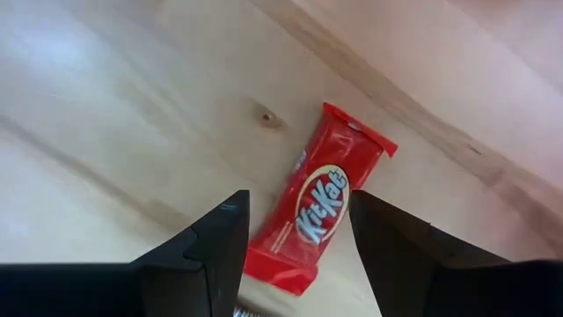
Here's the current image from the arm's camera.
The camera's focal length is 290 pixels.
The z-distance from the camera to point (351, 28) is 13 cm.
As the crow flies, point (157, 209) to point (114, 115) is 5 cm.
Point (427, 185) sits 14 cm from the camera.
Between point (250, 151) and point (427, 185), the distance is 9 cm.
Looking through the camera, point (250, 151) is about 14 cm away.
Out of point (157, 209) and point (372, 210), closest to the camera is point (372, 210).
